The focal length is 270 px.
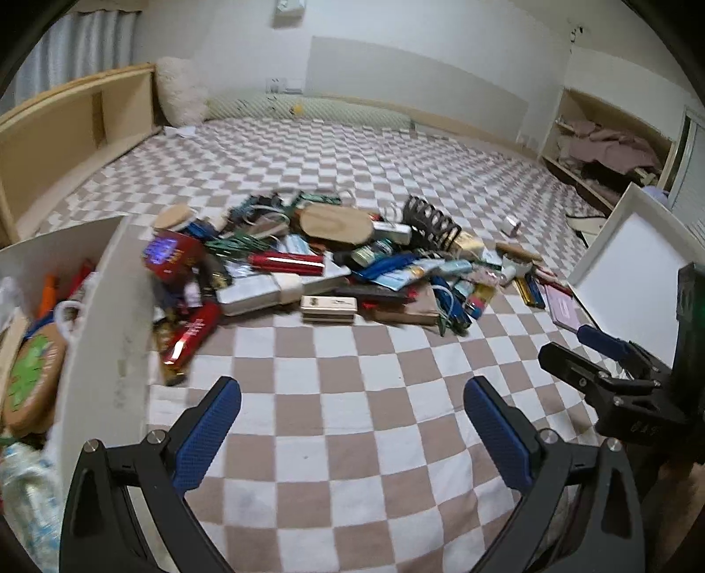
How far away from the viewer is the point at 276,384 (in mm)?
222

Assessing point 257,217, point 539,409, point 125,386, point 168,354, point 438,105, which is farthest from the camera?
point 438,105

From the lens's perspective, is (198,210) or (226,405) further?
(198,210)

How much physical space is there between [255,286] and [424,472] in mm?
233

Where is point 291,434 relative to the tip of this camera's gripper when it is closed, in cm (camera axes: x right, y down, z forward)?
(-4.5, 6.8, 6.1)

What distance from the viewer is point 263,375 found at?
0.743 ft

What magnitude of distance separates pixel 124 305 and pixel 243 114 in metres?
1.040

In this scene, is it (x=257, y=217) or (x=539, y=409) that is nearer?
(x=539, y=409)

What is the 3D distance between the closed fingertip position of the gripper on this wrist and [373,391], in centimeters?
11.1

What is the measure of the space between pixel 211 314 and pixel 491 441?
0.825ft

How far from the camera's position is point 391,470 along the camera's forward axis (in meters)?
0.180

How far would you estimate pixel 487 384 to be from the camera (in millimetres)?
95

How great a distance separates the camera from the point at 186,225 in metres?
0.338

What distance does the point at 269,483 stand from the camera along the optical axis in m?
0.160

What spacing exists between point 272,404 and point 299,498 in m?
0.082

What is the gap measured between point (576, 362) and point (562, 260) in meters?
0.522

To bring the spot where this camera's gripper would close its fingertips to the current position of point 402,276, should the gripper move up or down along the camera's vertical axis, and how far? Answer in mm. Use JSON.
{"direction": "up", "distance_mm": 64}

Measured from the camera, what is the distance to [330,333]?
27.2cm

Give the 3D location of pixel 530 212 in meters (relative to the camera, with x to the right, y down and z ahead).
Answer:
(0.519, -0.261, 0.622)

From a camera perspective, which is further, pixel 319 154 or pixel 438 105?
pixel 438 105

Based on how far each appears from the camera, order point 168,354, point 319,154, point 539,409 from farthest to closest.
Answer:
point 319,154 → point 539,409 → point 168,354

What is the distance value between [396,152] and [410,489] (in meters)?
0.828

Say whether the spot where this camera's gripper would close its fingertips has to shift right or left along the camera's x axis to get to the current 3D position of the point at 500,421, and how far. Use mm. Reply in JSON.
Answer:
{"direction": "right", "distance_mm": 51}

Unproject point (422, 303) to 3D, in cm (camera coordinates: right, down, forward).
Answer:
(8.3, 0.1, 29.9)

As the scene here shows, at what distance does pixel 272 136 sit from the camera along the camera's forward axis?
0.702m

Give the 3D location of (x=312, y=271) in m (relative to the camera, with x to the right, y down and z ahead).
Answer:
(-0.040, -0.034, 0.286)

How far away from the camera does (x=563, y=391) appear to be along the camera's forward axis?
0.240 metres
